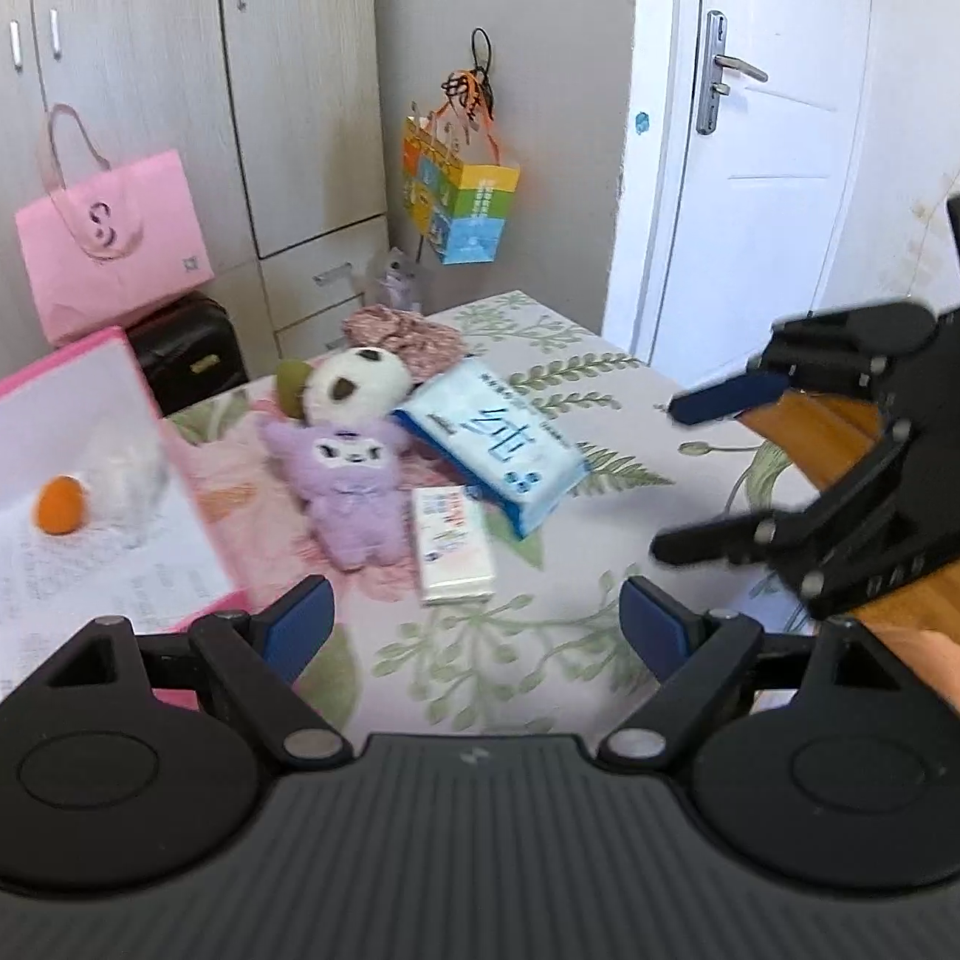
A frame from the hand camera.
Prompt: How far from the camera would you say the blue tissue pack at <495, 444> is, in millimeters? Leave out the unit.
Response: 369

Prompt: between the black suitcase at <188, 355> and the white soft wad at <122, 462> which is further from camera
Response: black suitcase

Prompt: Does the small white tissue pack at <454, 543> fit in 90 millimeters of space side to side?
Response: yes

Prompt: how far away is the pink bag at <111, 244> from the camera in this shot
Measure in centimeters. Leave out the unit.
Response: 71.8

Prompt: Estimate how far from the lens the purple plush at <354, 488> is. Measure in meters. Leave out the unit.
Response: 0.331

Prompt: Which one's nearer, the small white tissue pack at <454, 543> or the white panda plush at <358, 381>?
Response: small white tissue pack

